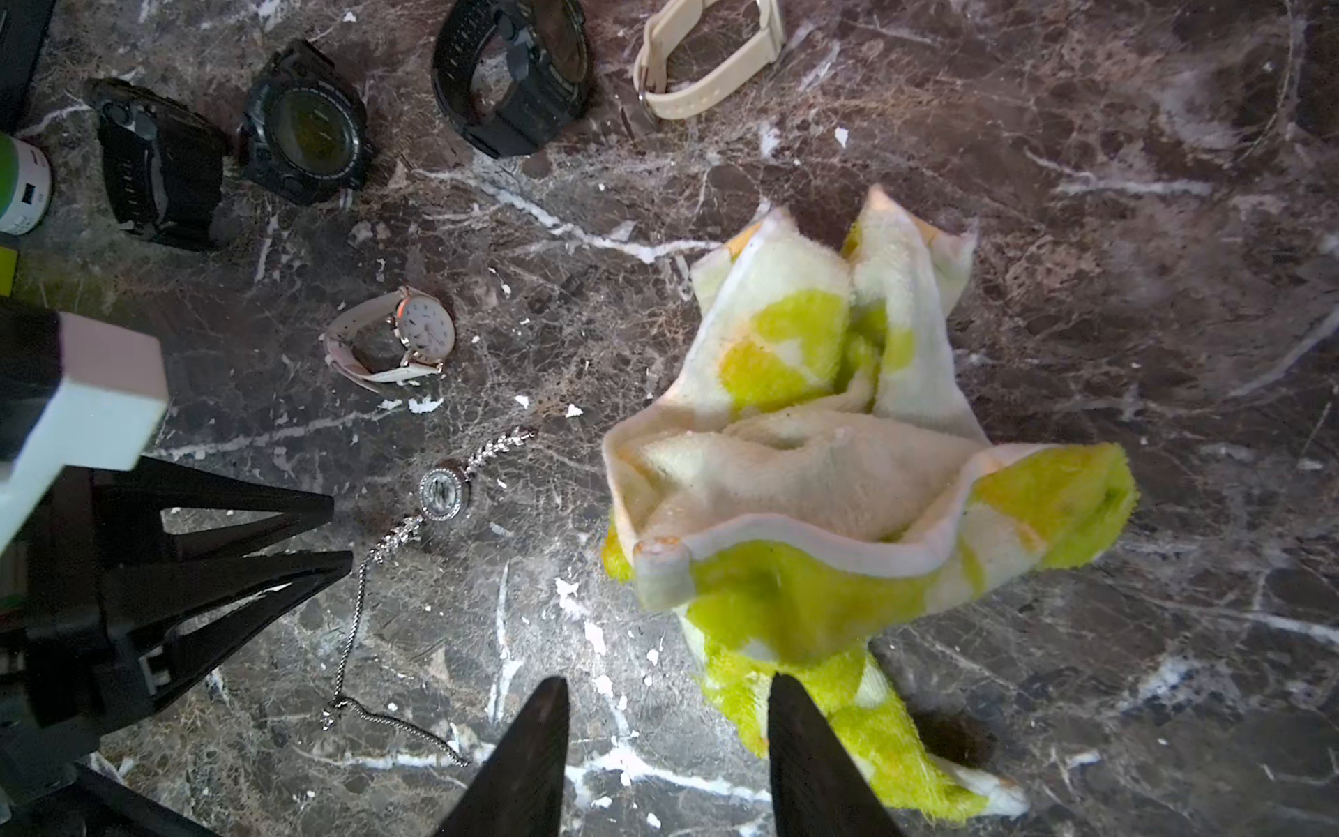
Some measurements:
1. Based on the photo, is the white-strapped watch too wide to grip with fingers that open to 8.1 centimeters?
No.
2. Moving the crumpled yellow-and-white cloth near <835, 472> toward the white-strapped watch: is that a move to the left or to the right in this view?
left
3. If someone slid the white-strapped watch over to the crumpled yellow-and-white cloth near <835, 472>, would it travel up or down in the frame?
down
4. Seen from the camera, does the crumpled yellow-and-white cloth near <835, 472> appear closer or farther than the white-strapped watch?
closer
